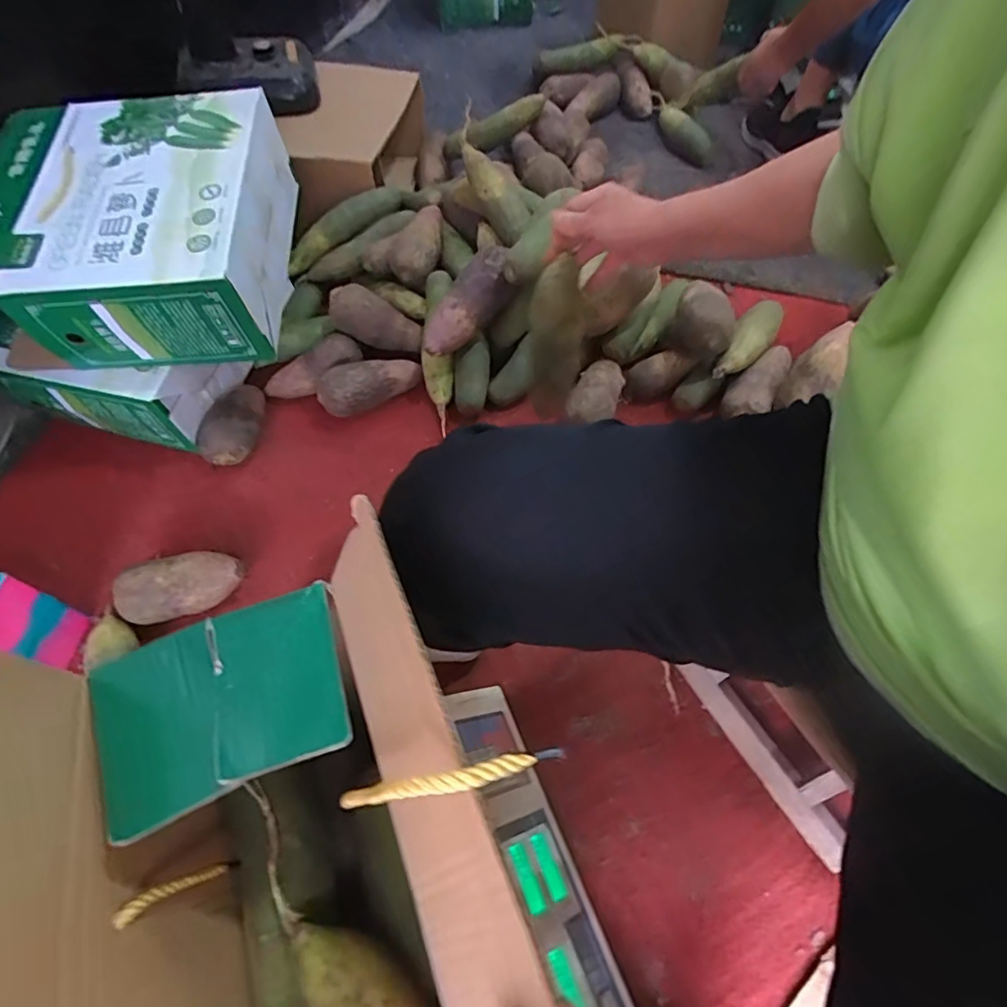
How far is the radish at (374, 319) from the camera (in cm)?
85.6
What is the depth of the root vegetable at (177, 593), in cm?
67.1
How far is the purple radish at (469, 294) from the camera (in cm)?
79.5
